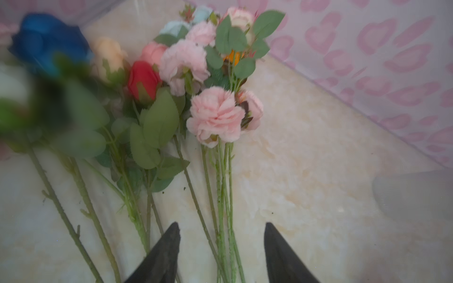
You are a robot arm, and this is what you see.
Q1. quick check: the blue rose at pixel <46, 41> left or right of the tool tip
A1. Left.

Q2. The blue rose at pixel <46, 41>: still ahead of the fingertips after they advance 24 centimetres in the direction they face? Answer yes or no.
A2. No.

